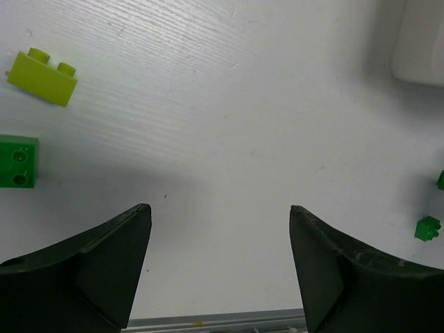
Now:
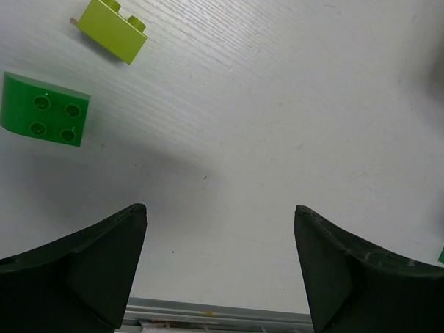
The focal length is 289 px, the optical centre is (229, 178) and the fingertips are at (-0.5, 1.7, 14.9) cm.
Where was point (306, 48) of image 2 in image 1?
[239, 62]
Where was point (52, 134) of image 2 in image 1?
[3, 181]
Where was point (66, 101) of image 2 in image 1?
[11, 149]
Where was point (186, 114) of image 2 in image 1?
[135, 141]
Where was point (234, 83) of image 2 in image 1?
[176, 105]
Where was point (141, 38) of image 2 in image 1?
[72, 82]
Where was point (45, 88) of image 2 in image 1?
out of view
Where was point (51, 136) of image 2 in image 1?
[3, 183]
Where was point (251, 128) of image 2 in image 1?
[201, 143]
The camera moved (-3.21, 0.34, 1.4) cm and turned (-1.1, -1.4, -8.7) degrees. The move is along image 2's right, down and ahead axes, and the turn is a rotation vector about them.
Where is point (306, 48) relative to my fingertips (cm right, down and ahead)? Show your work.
Match in image 1: (239, 62)
Lens distortion: small
With the camera's turn undone = (239, 62) rotated by (1.1, 1.4, 8.7) degrees = (264, 59)
Disparity in x = 264 − 306 = -42 px
Pixels from centre = 264 − 229 = 35 px
Depth = (focal length × move right − pixels from centre × move ahead) ÷ disparity = (289 × (-3.21) − 35 × 1.4) ÷ (-42) = (-927.69 − 49) ÷ (-42) = -976.69 ÷ (-42) = 23.3 cm
Right of the camera ≈ 6.3 cm
Down from the camera ≈ -10.6 cm
From the fingertips = (right, down, depth) − fingertips = (6.3, -10.6, 23.3) − (-0.5, 1.7, 14.9) = (6.8, -12.3, 8.4) cm
Would closing now pinch that exact spot? no
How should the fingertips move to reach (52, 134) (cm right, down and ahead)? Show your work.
Match in image 1: (3, 181)
Lens distortion: small
With the camera's turn undone = (3, 181) rotated by (1.1, 1.4, 8.7) degrees = (16, 142)
Disparity in x = 16 − 52 = -36 px
Pixels from centre = 16 − 229 = -213 px
Depth = (focal length × move right − pixels from centre × move ahead) ÷ disparity = (289 × (-3.21) − (-213) × 1.4) ÷ (-36) = (-927.69 − (-298.2)) ÷ (-36) = -629.49 ÷ (-36) = 17.5 cm
Right of the camera = (x − centre x) × depth ÷ focal length = (52 − 229) × 17.5 ÷ 289 = -10.7 cm
Down from the camera = (y − centre y) × depth ÷ focal length = (134 − 178) × 17.5 ÷ 289 = -2.7 cm
From the fingertips = (right, down, depth) − fingertips = (-10.7, -2.7, 17.5) − (-0.5, 1.7, 14.9) = (-10.2, -4.4, 2.6) cm
Would closing now pinch that exact spot? no
